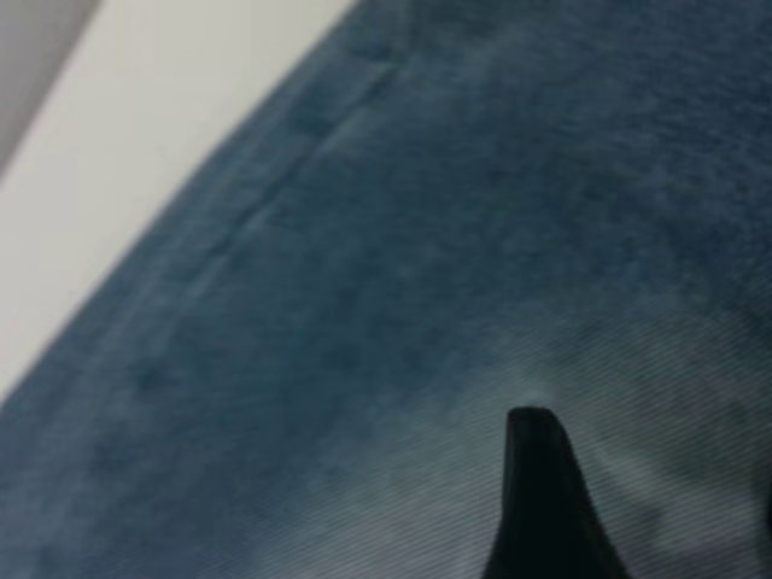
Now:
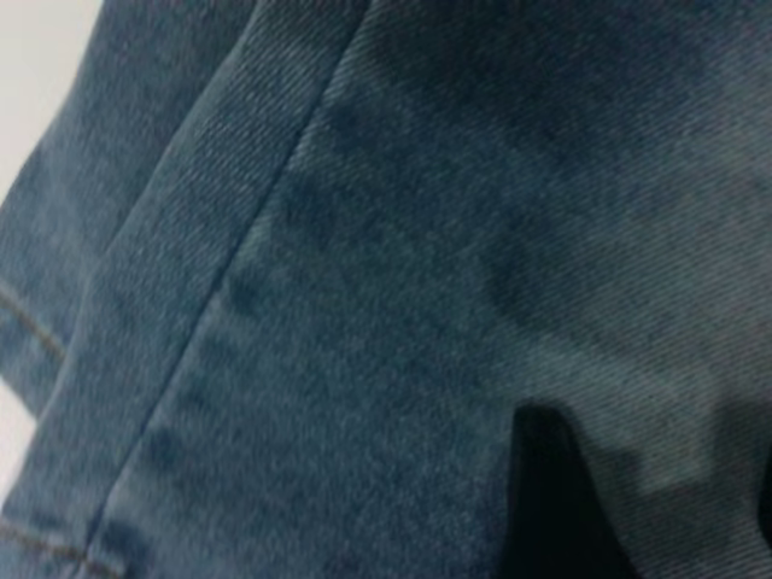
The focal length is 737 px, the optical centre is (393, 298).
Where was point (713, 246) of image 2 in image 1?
out of view
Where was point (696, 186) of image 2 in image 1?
out of view
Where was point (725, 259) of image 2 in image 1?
out of view
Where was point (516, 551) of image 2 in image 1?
on the gripper
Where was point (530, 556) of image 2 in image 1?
on the gripper
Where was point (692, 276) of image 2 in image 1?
out of view
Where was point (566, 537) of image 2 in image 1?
on the gripper
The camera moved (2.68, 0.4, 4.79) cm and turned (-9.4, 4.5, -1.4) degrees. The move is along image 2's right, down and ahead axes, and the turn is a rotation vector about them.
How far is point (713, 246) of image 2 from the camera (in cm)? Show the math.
Same point in image 1: out of view, so can't triangulate
Estimated depth ~ 11.5 cm
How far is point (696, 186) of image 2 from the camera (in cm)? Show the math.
Same point in image 1: out of view, so can't triangulate
Estimated depth ~ 11.5 cm
